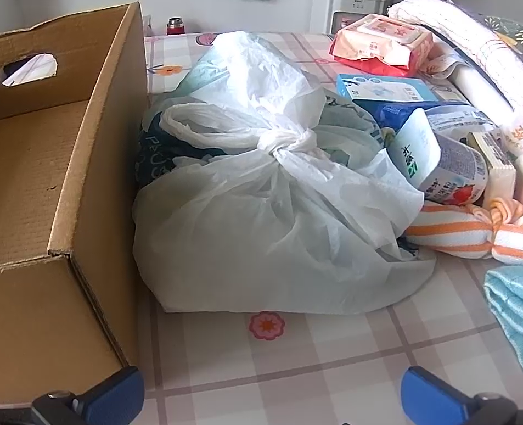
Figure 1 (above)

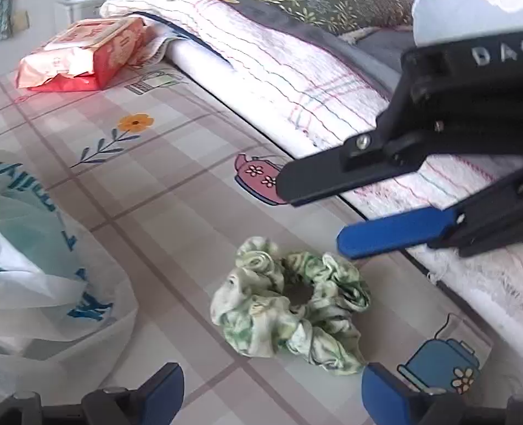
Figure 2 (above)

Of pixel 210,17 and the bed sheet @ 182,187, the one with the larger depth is pixel 210,17.
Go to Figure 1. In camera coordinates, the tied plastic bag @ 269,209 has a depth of 22 centimeters.
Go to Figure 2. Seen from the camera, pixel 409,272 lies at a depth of 27 centimeters.
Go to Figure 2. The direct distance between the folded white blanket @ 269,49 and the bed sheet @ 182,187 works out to 19 centimeters.
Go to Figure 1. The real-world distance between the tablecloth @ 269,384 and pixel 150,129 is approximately 18 centimeters.
